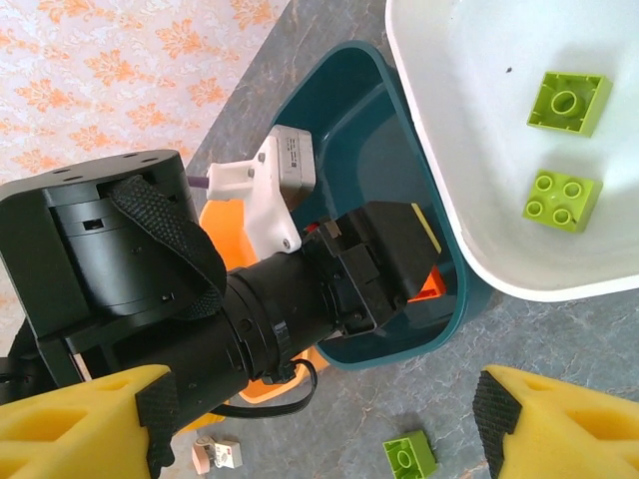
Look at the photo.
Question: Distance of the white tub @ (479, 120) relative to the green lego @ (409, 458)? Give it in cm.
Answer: The distance is about 27.0 cm.

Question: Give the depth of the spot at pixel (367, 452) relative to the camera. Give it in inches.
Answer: Its depth is about 14.9 in.

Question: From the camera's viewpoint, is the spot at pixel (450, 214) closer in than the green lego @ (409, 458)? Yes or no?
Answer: yes

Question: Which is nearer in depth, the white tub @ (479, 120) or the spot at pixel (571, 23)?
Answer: The spot at pixel (571, 23) is in front.

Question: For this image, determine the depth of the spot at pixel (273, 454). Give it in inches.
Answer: Estimated at 19.8 in.

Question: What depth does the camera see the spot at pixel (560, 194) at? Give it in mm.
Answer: The depth is 229 mm.

